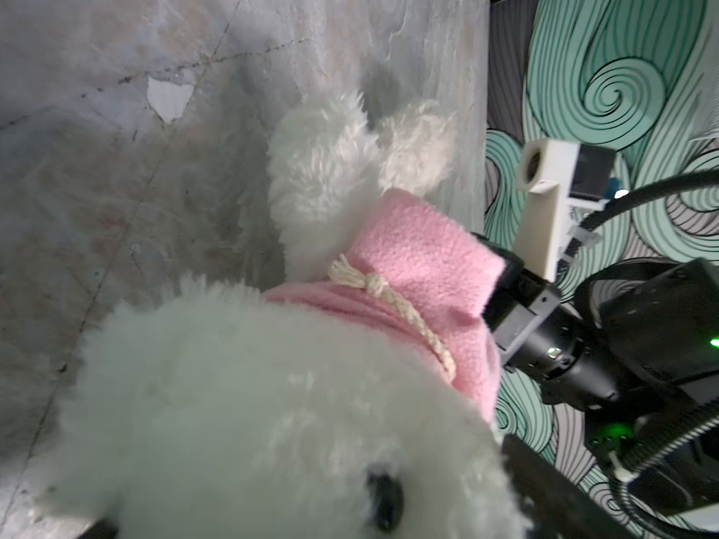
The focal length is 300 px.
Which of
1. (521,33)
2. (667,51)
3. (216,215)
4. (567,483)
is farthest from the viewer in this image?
(521,33)

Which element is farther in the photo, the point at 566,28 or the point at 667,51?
the point at 566,28

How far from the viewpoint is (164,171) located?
125mm

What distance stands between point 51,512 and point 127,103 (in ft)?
0.446

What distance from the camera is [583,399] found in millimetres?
214

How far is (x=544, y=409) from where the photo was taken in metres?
0.653

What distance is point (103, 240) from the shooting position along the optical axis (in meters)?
0.109

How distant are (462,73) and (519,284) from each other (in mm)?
362

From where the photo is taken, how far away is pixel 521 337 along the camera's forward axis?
7.29 inches

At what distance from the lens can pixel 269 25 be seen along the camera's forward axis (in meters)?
0.165

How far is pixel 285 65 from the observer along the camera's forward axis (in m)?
0.175

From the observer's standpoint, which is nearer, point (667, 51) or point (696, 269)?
point (696, 269)

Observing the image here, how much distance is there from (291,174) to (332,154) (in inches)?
0.86

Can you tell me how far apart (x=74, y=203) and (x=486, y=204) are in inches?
26.57

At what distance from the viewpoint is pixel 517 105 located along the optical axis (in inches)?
23.67

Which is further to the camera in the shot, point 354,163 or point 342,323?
point 354,163

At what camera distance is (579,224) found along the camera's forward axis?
217mm

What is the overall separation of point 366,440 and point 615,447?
8.65 inches

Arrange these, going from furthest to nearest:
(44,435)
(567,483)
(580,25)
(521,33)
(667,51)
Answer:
(521,33) → (580,25) → (667,51) → (44,435) → (567,483)

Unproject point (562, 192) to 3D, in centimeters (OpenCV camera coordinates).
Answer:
(12.8, -4.5, 19.4)

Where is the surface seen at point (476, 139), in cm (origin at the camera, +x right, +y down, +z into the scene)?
(19.5, -20.2, 51.4)

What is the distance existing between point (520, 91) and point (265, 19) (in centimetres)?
59.6

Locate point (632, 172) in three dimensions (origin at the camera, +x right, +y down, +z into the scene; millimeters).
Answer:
(470, -155, 530)
